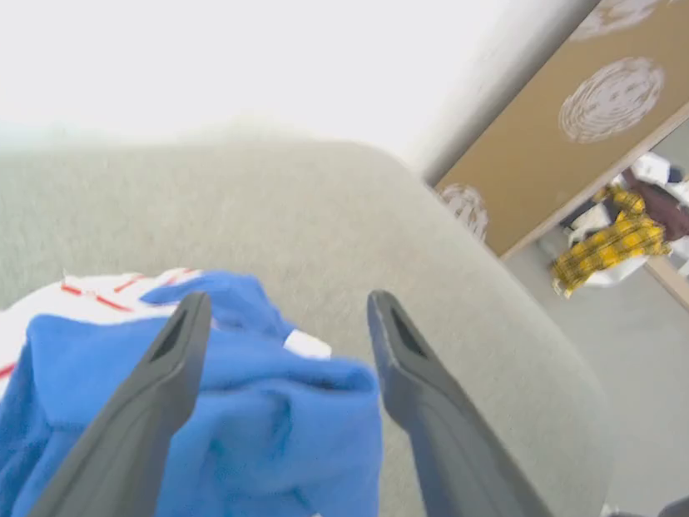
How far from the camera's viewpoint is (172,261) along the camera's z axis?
0.935 ft

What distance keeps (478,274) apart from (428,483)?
45.7cm

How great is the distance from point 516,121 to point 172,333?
3.431 ft

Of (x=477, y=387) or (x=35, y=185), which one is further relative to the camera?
(x=477, y=387)

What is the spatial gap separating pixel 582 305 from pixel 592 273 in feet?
0.58

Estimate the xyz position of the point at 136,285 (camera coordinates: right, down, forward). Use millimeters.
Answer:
(-113, 15, 213)

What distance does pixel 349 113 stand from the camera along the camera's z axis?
28.16 inches

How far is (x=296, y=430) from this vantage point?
0.437 feet

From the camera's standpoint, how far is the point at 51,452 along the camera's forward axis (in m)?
0.15

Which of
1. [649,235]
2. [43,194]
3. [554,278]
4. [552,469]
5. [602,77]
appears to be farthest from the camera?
[554,278]

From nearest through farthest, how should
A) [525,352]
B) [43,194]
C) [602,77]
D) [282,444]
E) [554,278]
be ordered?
[282,444] < [43,194] < [525,352] < [602,77] < [554,278]

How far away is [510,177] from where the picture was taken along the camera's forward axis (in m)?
1.02

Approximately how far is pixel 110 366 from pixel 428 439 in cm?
14.1

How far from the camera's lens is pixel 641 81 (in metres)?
0.81

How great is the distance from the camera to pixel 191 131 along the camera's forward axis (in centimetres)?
53.4

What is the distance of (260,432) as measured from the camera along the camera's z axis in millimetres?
136

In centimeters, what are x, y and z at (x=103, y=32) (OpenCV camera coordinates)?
(-23.2, -22.0, 37.6)

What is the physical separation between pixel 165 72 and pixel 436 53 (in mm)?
484

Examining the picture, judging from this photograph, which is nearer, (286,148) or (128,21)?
(128,21)

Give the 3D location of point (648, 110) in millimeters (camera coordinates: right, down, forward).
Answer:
(569, -278, 807)

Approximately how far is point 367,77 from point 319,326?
0.49m

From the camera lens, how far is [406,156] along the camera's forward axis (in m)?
0.97

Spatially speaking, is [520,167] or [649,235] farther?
[649,235]
